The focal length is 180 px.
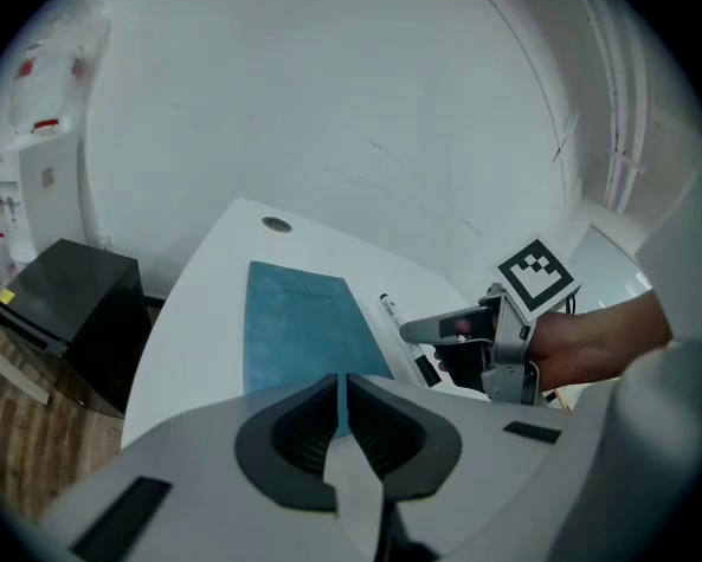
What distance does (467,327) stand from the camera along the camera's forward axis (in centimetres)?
16.2

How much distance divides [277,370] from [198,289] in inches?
4.85

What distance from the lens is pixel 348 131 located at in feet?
1.720

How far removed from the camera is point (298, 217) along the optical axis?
0.470m

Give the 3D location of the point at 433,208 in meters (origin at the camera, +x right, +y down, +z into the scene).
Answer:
(0.419, -0.364, 0.832)

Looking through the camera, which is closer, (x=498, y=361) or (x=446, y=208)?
(x=498, y=361)

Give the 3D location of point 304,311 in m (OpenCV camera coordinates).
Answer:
(-0.053, 0.035, 0.198)

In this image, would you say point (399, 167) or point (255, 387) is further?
point (399, 167)

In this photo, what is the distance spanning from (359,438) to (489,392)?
0.460ft

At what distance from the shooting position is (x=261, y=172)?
0.517 meters

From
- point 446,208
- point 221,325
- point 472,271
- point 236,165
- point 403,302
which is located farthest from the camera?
point 472,271

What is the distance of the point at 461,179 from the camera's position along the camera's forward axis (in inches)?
30.01

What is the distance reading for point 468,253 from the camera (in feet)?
3.746

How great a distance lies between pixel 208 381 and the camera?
10.0 cm

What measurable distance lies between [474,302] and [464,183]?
51.80 inches

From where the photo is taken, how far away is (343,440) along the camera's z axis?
4.65 inches

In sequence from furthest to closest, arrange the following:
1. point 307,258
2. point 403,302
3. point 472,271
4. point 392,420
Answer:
point 472,271 > point 403,302 > point 307,258 > point 392,420

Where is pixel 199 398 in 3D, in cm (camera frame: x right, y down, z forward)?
(-10.7, 8.4, 8.8)

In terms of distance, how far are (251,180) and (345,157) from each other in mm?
341

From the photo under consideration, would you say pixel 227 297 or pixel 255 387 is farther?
pixel 227 297

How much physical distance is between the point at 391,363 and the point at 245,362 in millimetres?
172

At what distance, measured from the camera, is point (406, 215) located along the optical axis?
0.812 meters

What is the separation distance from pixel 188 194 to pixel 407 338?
2.574ft
